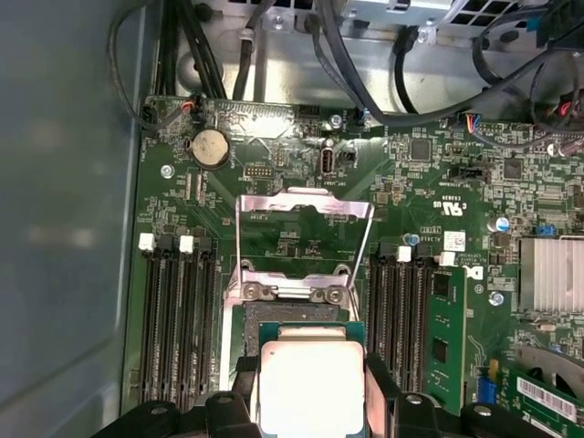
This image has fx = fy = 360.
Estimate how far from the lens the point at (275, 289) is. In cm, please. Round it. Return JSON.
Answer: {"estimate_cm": 20}
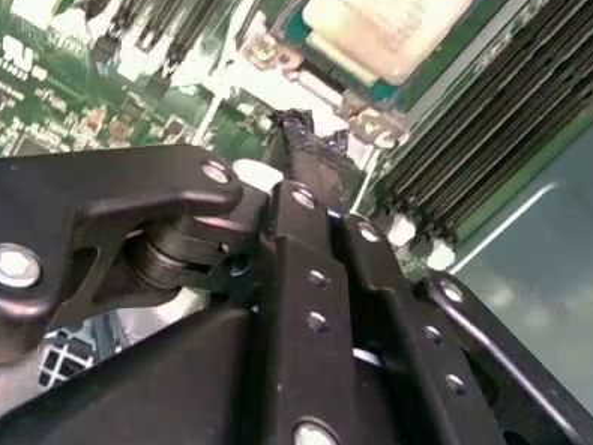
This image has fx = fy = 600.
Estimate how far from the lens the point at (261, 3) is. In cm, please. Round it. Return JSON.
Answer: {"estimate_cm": 19}
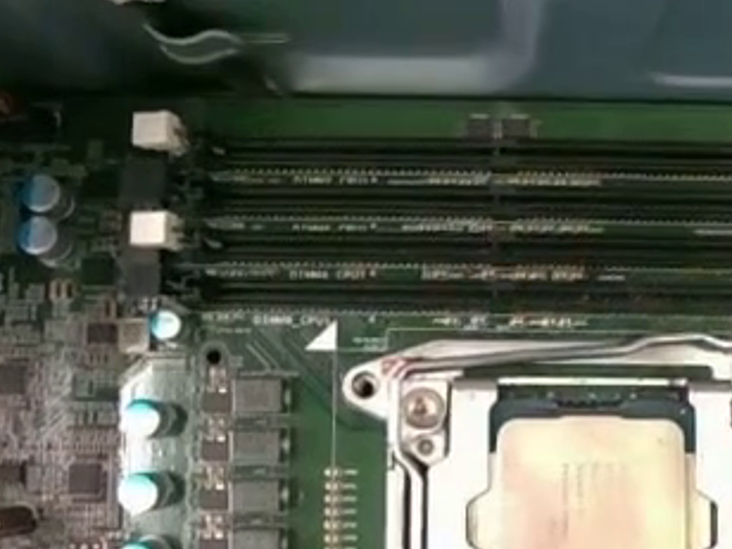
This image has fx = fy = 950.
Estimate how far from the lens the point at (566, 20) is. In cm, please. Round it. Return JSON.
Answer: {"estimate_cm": 18}
